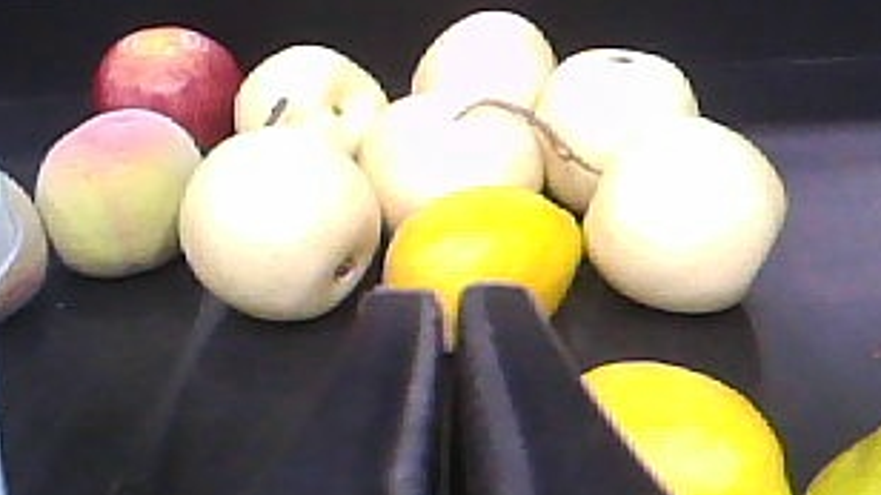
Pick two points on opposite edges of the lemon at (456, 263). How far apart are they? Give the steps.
Real span ≈ 8.2 cm
Endpoints: (387, 282), (578, 232)
Span in the image = √((578 − 387)² + (282 − 232)²) = 197 px
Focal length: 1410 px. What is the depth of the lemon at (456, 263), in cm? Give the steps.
Distance from the camera = focal length × real span / span in the image = 1410 × 8.2 / 197 = 58.7 cm
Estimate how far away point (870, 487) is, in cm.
41.3
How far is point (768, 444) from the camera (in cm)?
45.2
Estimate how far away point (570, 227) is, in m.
0.587
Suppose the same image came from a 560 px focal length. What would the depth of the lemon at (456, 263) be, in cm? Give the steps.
Distance from the camera = focal length × real span / span in the image = 560 × 8.2 / 197 = 23.3 cm
